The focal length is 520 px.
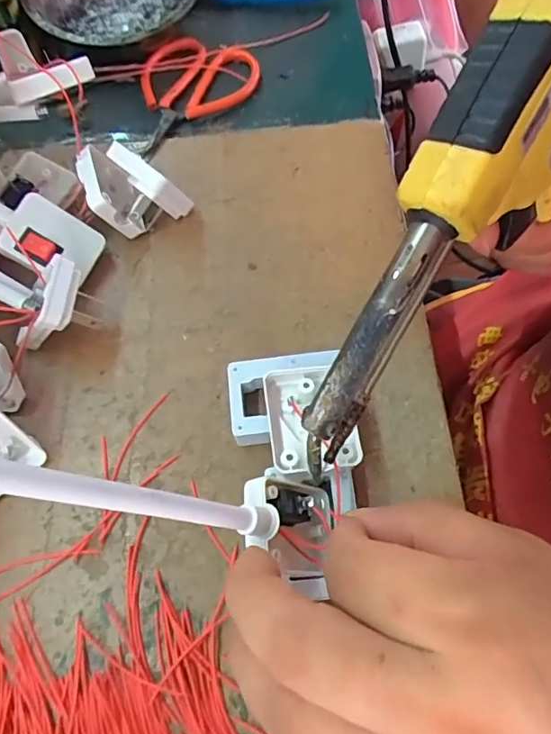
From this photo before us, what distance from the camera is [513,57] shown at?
16.9 centimetres

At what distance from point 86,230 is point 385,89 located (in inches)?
12.75

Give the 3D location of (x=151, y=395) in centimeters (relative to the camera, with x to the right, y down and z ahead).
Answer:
(-6.5, 1.5, 27.2)

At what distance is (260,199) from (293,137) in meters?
0.057

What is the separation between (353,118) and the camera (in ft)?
1.186

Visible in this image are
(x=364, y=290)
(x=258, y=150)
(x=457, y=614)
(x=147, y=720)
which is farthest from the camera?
(x=258, y=150)

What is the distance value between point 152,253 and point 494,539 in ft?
0.790

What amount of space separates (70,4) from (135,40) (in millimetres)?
98

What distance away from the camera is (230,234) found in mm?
320

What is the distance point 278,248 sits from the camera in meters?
0.312

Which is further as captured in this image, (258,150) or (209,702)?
(258,150)

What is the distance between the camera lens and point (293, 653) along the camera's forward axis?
0.434 feet

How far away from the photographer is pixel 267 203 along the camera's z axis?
1.077 feet

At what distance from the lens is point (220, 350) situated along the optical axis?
284 millimetres

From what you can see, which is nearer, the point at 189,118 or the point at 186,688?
the point at 186,688

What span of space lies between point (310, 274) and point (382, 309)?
0.406ft

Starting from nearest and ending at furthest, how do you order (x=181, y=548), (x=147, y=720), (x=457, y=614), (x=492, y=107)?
(x=457, y=614) → (x=492, y=107) → (x=147, y=720) → (x=181, y=548)

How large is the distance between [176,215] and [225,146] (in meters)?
0.068

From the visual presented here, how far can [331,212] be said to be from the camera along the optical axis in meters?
0.323

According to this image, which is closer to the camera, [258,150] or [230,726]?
[230,726]

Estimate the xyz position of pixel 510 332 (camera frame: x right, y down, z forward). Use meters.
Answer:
(0.166, -0.024, 0.367)

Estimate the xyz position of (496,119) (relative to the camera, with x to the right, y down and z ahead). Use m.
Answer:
(0.070, -0.079, 0.167)

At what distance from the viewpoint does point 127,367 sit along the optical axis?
280 millimetres
